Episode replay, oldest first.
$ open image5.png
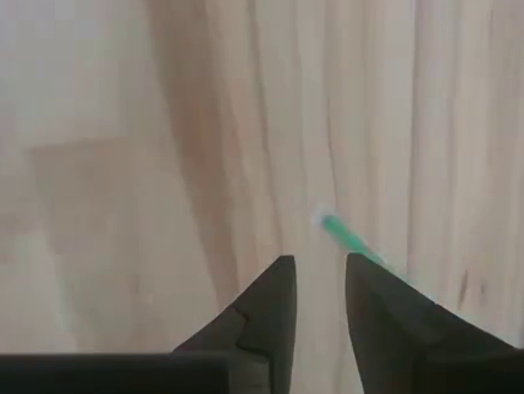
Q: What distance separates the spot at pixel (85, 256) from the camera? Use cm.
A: 21.0 cm
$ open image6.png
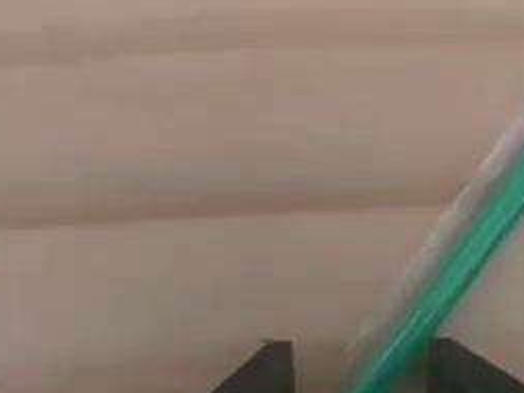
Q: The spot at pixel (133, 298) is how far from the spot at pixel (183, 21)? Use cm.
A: 4.5 cm
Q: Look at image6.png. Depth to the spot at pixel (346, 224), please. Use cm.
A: 10.6 cm
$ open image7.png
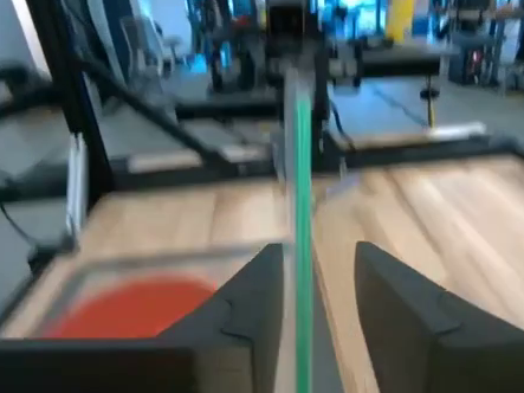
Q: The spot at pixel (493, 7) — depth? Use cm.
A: 452.6 cm
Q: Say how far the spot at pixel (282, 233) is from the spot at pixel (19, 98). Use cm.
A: 50.7 cm
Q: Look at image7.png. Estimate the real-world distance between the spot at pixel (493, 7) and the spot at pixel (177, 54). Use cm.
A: 410.0 cm
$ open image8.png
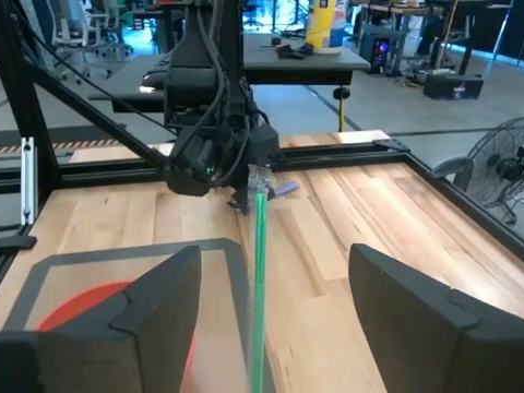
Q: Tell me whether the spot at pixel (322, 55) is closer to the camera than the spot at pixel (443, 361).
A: no
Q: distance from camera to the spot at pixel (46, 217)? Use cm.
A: 58.2 cm
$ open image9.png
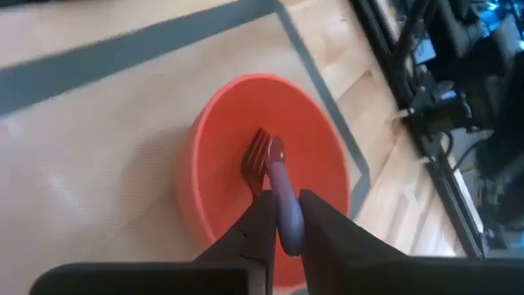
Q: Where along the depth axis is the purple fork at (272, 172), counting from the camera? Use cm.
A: 11.3 cm
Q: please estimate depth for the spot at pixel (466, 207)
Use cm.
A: 65.1 cm
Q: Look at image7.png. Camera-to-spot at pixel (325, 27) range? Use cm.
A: 46.2 cm
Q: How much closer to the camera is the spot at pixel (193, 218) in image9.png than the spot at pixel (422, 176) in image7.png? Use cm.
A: 47.0 cm
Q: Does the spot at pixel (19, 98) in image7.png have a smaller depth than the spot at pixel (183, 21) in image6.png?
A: no
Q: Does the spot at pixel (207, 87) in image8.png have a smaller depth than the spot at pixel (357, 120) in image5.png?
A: no
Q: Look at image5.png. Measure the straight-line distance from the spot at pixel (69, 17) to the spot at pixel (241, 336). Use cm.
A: 17.6 cm
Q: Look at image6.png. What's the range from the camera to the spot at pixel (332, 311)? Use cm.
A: 10.3 cm
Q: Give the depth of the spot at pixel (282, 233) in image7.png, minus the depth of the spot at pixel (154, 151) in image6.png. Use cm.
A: 40.4 cm
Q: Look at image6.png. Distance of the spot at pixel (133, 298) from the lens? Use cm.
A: 10.4 cm
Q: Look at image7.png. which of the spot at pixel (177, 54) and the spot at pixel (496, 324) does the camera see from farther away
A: the spot at pixel (177, 54)
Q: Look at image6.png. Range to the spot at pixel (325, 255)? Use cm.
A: 10.5 cm
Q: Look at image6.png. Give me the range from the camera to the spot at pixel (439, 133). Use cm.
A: 10.8 cm
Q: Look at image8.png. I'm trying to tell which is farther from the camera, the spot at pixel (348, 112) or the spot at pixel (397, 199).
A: the spot at pixel (348, 112)
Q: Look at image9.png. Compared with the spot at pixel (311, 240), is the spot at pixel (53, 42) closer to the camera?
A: no
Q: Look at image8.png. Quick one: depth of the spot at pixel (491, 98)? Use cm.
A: 440.6 cm
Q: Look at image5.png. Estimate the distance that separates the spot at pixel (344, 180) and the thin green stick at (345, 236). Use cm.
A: 3.6 cm
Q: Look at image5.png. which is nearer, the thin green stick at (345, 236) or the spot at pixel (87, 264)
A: the spot at pixel (87, 264)
